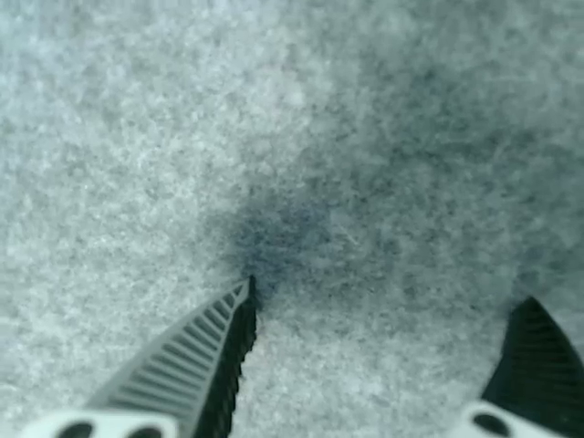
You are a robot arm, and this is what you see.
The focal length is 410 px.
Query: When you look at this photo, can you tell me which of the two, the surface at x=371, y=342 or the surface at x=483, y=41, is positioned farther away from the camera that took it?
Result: the surface at x=371, y=342
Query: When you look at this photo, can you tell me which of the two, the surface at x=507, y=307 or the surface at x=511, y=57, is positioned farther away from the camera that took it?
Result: the surface at x=507, y=307
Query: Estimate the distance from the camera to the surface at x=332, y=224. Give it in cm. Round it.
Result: 13 cm
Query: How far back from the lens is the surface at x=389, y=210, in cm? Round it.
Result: 12 cm
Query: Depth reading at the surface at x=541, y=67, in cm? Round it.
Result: 11 cm
